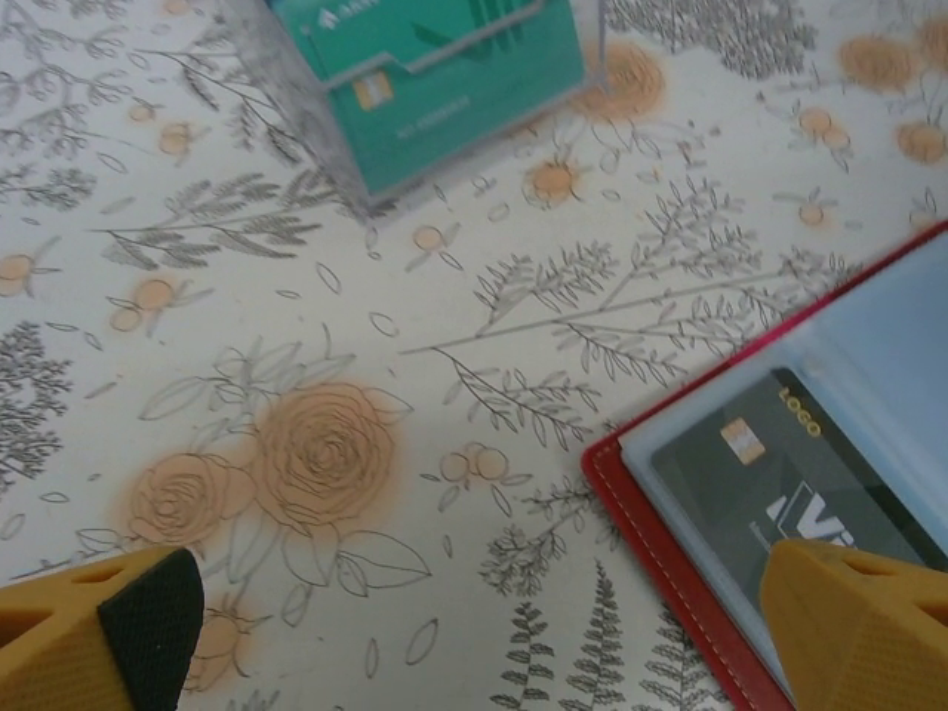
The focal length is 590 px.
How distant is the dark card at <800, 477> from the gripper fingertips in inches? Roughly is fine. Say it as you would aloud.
four inches
